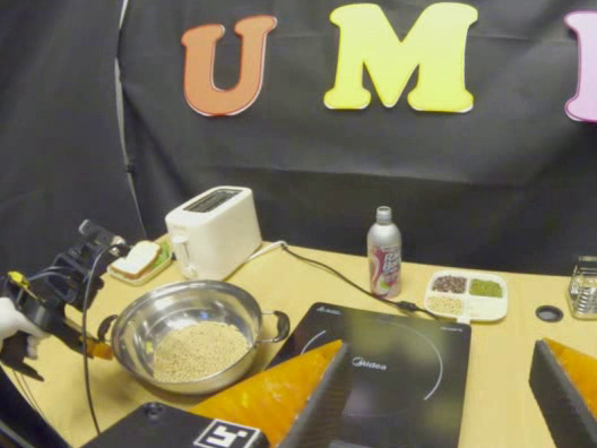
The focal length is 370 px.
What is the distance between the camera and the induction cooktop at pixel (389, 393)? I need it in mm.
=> approx. 416 millimetres
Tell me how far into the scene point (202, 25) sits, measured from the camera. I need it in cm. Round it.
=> approx. 88 centimetres
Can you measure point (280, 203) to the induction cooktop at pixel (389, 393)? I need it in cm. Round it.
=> approx. 66 centimetres
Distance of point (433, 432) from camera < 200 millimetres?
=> no
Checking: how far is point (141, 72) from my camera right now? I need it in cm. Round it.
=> approx. 103 centimetres
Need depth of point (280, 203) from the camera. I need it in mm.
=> approx. 982 millimetres
